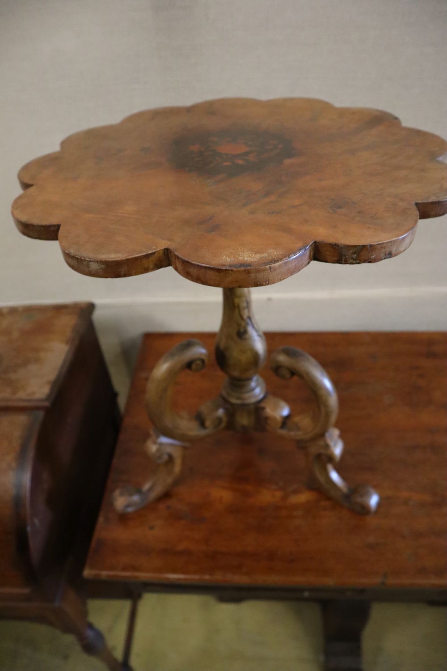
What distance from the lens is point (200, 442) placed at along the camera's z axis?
991mm

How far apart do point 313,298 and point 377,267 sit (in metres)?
0.16

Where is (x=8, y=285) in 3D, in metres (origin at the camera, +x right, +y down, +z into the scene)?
(-0.53, -0.12, 1.19)

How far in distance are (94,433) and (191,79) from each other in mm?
772

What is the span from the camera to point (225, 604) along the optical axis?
1192 millimetres

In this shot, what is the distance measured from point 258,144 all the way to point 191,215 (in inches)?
7.9

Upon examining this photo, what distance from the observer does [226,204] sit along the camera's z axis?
54 cm

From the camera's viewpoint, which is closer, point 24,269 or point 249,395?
point 249,395

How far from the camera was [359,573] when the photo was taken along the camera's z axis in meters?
0.76

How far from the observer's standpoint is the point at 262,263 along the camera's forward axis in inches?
17.8

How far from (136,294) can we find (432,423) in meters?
0.73

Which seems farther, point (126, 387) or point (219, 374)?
point (126, 387)

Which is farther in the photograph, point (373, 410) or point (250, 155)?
point (373, 410)

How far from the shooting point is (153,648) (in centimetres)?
112

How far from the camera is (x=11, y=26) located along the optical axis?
33.3 inches

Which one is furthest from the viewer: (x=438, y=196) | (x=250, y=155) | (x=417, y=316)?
(x=417, y=316)

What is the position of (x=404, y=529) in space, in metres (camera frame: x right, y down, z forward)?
(0.31, 0.33, 0.82)

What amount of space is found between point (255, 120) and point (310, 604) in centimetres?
109

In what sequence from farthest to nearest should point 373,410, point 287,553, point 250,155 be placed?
1. point 373,410
2. point 287,553
3. point 250,155

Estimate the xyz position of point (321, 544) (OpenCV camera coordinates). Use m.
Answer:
(0.16, 0.35, 0.81)

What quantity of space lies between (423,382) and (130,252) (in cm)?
81

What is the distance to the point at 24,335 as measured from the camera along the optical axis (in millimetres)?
1021

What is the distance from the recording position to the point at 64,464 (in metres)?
0.93
